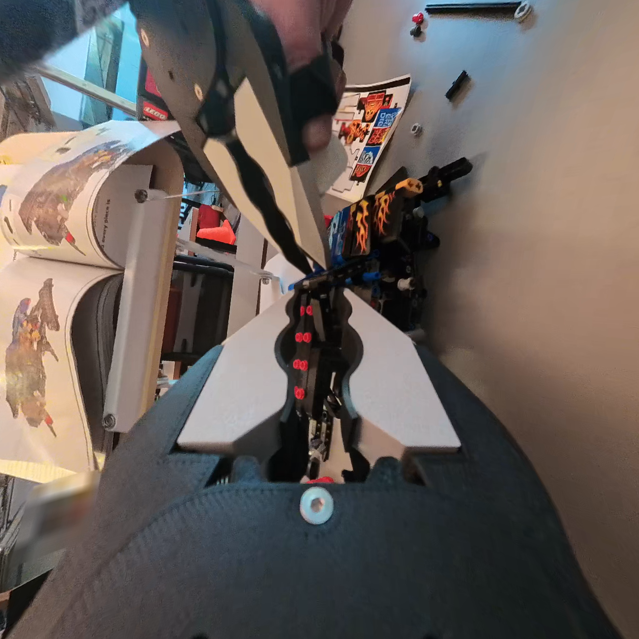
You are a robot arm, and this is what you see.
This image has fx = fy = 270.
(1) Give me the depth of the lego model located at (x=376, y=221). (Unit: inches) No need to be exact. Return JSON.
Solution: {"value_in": 6}
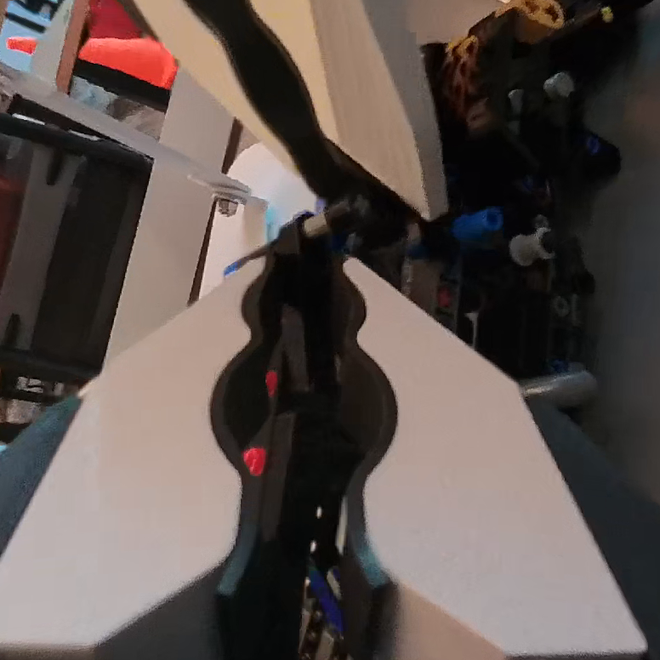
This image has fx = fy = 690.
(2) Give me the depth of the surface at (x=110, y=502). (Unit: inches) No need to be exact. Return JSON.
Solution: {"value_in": 3}
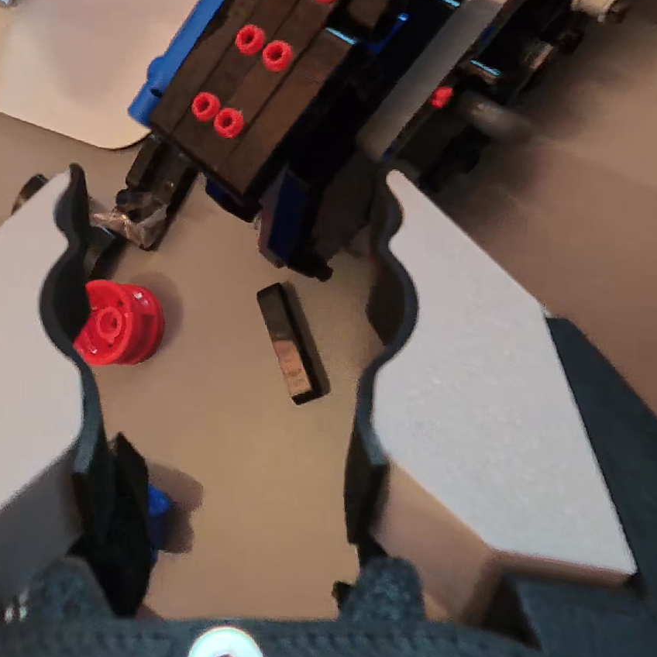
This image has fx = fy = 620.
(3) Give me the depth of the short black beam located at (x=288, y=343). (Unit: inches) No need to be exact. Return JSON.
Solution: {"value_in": 8}
